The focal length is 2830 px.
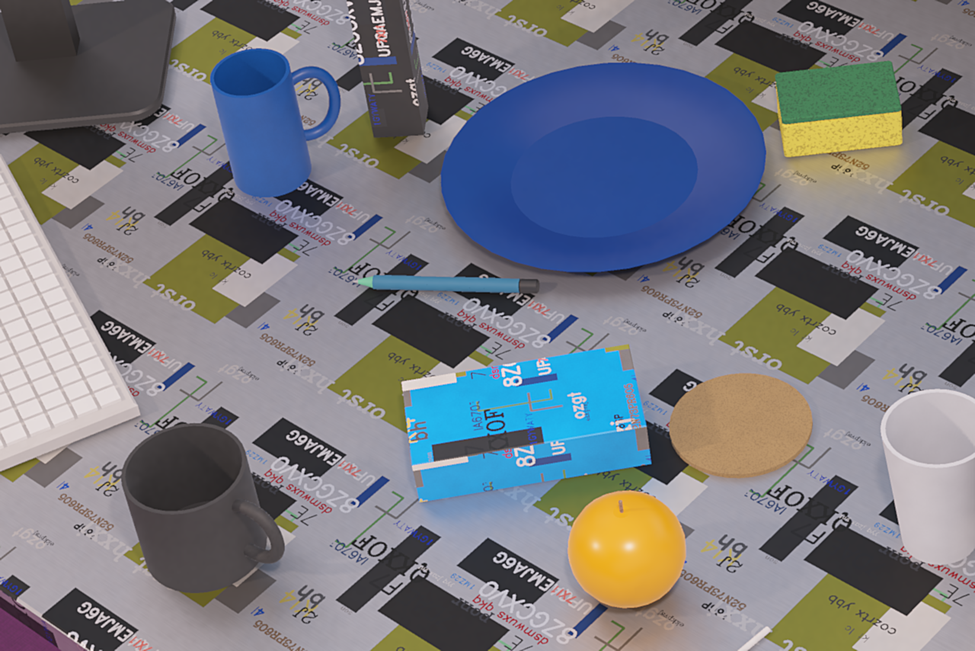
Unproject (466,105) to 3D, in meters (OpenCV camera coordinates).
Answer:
(-0.018, -0.185, 2.391)

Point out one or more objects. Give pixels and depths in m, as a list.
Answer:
- plate [603, 167]: 2.302 m
- coaster [740, 425]: 2.065 m

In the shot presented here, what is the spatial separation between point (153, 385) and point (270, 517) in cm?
25.3

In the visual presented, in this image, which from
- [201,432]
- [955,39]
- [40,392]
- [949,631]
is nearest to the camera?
[949,631]

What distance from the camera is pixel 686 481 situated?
203.6cm

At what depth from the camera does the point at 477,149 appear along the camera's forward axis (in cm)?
232.5

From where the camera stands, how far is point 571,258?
7.251 feet

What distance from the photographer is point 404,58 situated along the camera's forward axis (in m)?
2.314

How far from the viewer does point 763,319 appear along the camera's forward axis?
215.1cm

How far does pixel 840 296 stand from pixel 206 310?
0.498 meters

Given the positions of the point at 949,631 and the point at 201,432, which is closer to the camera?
the point at 949,631

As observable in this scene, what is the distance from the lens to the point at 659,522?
6.290ft

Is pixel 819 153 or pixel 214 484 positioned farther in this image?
pixel 819 153

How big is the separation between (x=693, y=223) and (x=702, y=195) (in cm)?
4.0

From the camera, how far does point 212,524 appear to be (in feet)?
6.482

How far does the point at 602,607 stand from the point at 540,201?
1.435 ft

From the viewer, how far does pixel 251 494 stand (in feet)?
6.575

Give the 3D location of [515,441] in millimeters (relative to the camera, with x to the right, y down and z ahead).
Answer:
(20, 83, 2032)
